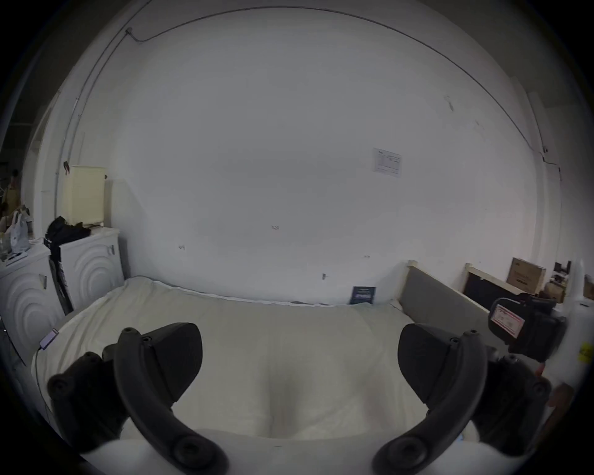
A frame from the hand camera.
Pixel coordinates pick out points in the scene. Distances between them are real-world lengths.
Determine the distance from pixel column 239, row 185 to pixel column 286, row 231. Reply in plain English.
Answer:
389 mm
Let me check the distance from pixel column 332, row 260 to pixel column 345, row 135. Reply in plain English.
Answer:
Best guess: 792 mm.
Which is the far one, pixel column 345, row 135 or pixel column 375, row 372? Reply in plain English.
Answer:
Pixel column 345, row 135 sits farther back.
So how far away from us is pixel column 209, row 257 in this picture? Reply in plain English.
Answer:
I'd say 1038 mm.
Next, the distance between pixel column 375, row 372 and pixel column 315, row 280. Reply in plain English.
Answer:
I'd say 668 mm.
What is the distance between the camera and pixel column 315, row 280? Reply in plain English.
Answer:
Around 1106 mm.
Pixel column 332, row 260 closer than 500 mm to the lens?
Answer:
No.
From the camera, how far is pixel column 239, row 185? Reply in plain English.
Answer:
967 mm from the camera.
